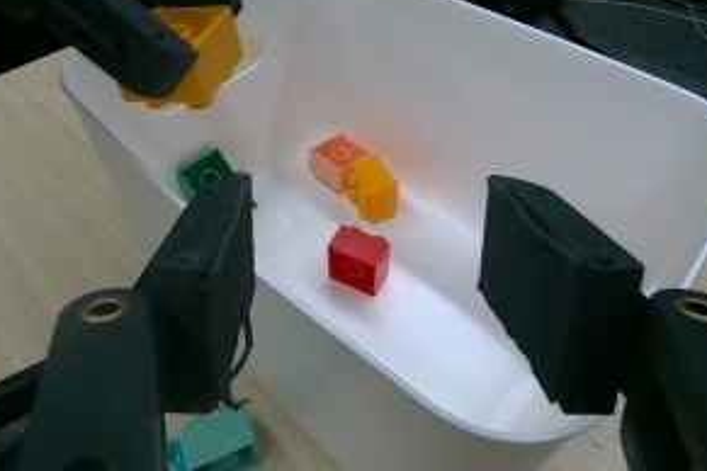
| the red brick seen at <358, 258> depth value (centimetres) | 30 |
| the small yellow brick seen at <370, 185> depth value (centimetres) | 34 |
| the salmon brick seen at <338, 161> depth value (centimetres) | 36 |
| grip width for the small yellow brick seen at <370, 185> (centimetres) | 3 |
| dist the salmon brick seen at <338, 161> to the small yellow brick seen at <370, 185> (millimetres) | 36 |
